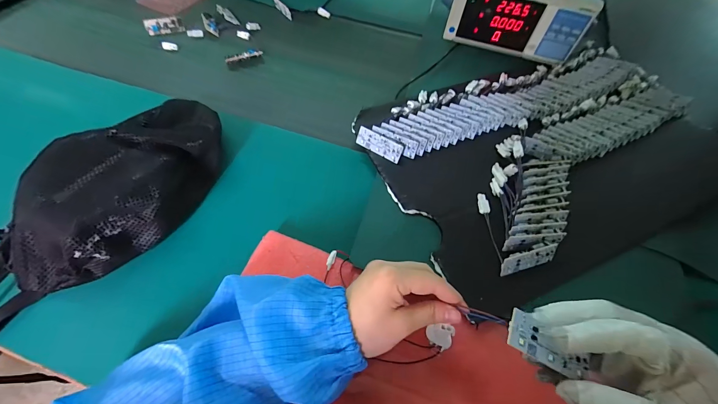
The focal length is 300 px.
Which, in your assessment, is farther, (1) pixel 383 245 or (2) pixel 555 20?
(2) pixel 555 20

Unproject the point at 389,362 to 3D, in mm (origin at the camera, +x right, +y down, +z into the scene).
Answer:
(29, 149, 283)

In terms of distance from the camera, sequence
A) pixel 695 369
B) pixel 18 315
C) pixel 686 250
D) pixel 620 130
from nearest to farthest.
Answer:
1. pixel 695 369
2. pixel 18 315
3. pixel 686 250
4. pixel 620 130

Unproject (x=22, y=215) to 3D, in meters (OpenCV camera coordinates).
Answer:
(-0.332, 0.013, 0.300)

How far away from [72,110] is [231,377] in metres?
0.51

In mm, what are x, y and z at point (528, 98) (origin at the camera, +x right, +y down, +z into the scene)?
(253, -155, 455)

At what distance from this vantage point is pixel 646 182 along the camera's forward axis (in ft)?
1.65

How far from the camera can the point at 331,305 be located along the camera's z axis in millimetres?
237

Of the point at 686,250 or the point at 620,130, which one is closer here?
the point at 686,250

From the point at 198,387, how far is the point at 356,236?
0.636ft

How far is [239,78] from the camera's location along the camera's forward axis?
1.758 ft

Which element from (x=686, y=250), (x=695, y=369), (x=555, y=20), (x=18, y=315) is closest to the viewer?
(x=695, y=369)

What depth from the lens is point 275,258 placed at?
32.5 cm

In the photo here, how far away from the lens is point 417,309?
0.797ft

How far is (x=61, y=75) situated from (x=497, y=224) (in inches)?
26.28

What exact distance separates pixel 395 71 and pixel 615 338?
0.53 m

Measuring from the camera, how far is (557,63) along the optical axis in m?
0.51

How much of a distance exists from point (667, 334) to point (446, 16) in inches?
21.69

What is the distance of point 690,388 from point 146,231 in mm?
454

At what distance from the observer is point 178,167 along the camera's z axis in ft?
1.16

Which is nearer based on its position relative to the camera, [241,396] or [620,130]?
[241,396]

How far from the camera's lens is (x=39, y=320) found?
31.1 cm

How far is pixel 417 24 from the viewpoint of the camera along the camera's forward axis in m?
0.66
